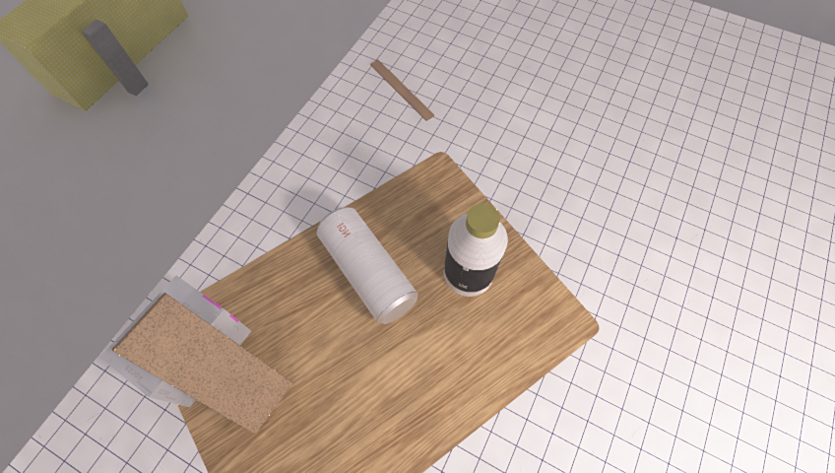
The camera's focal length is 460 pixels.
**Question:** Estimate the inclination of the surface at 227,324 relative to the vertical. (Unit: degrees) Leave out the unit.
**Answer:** 0

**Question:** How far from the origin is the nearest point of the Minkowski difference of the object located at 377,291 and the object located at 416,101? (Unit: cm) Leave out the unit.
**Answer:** 18

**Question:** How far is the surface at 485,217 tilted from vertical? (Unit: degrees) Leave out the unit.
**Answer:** 90

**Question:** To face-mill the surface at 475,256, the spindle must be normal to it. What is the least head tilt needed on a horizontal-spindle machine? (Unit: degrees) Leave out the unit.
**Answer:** 31

